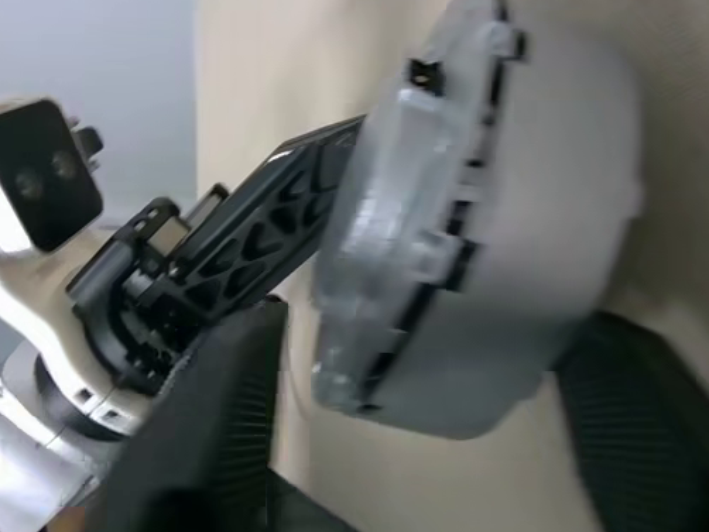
Prompt: Depth to the spot at (2, 261), please. Measure in inches. Just the number.
Response: 5.7

Prompt: Depth to the spot at (387, 171), please. Measure in inches. Just the number.
Response: 3.1

Prompt: Depth to the spot at (247, 333), please. Measure in inches. Just the number.
Response: 3.3

